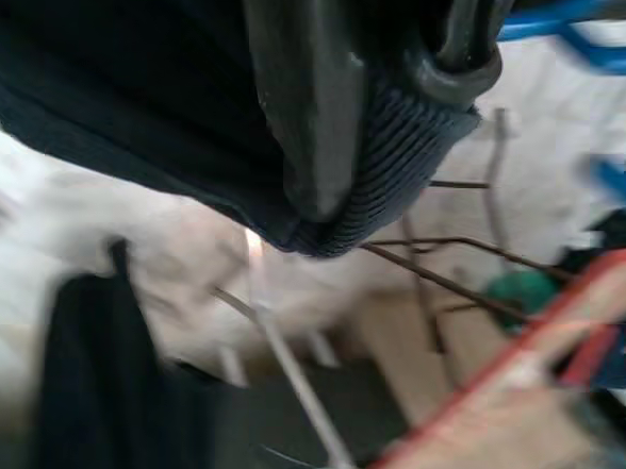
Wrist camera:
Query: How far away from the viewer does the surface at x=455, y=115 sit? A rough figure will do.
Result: Somewhere near 0.08 m.
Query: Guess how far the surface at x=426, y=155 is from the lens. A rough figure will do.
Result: I'd say 0.08 m.
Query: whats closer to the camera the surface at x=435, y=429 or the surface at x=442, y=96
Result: The surface at x=442, y=96 is the nearer one.
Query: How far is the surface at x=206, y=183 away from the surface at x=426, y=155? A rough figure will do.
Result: It comes to 0.05 m.
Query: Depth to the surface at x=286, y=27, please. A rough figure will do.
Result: The surface at x=286, y=27 sits about 0.07 m away.
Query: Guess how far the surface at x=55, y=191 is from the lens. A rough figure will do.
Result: Depth: 0.89 m.
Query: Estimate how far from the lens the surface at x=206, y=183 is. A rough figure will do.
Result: Close to 0.10 m.
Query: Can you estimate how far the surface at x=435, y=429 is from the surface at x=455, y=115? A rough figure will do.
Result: About 0.82 m.
